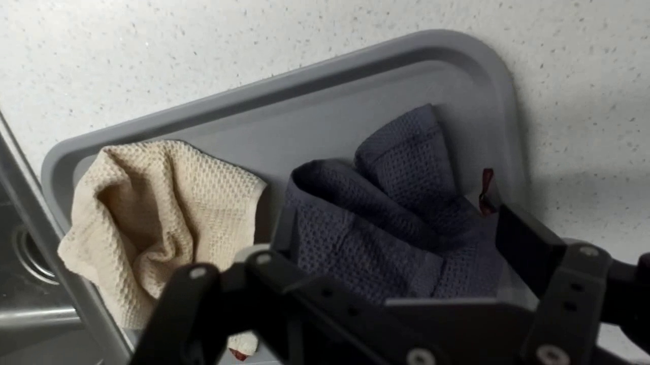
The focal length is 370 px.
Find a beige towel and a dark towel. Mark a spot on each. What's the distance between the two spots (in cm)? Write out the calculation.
Beige towel: pixel (152, 213), depth ~ 33.4 cm
Dark towel: pixel (365, 248), depth ~ 25.4 cm
Difference across the image ~ 18.5 cm
Depth difference = 33.4 - 25.4 = 8.0 cm
Distance = sqrt(difference across the image**2 + depth difference**2) = sqrt(18.5**2 + 8.0**2) = 20.2 cm
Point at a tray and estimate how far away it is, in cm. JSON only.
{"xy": [314, 125], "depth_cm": 29.4}
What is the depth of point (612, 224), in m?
0.287
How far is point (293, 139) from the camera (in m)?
0.301
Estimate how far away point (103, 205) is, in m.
0.278
